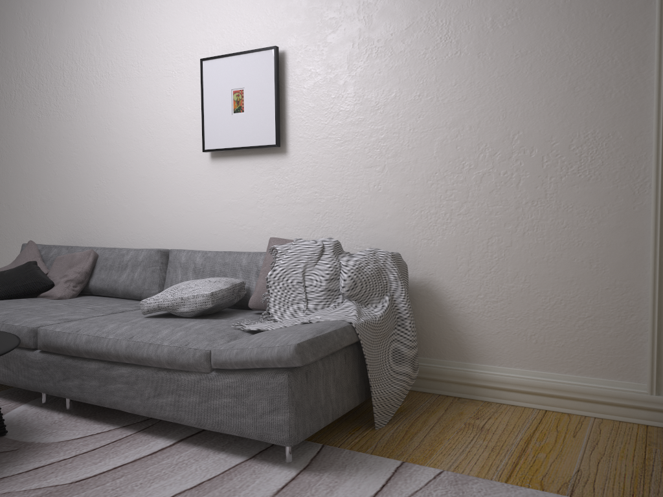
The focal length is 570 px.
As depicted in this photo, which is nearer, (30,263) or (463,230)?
(463,230)

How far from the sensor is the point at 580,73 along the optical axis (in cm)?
261

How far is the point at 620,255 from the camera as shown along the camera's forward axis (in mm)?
2574

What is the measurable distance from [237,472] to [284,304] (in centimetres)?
84

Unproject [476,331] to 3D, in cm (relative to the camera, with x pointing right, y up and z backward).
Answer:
(62, -42, -291)

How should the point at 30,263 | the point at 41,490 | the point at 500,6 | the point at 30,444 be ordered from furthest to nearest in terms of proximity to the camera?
1. the point at 30,263
2. the point at 500,6
3. the point at 30,444
4. the point at 41,490

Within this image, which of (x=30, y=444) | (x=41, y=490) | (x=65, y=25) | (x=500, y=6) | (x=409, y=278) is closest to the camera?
(x=41, y=490)

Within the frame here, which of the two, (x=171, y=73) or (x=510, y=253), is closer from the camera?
(x=510, y=253)

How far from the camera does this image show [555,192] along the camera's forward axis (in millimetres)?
2688

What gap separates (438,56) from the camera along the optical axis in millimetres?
2915

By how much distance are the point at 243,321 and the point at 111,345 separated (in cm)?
57

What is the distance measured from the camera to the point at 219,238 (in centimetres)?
367

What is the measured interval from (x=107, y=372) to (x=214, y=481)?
81cm

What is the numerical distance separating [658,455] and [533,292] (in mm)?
860

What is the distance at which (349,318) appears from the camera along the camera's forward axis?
2459 mm

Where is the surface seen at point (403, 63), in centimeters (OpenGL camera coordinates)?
(26, 98, -301)

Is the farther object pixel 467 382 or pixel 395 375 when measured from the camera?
pixel 467 382

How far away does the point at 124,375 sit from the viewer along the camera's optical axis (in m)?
2.46

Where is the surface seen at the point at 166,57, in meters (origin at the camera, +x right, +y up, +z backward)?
(-1.24, 1.26, -3.79)

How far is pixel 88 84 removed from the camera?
164 inches

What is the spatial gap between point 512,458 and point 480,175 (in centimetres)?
134

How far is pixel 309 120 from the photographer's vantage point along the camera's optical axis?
3296mm

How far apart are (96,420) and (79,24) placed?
2969 millimetres
